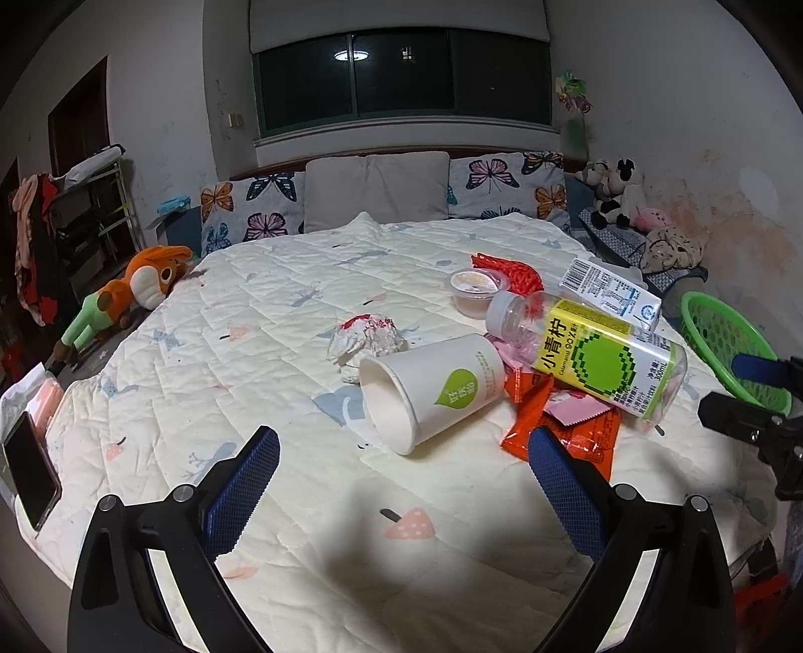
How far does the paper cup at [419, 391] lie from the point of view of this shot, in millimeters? 167 mm, roughly.
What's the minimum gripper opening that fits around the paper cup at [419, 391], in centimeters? Maybe 5.3 cm.
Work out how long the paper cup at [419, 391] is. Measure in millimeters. It measures roughly 101 mm.
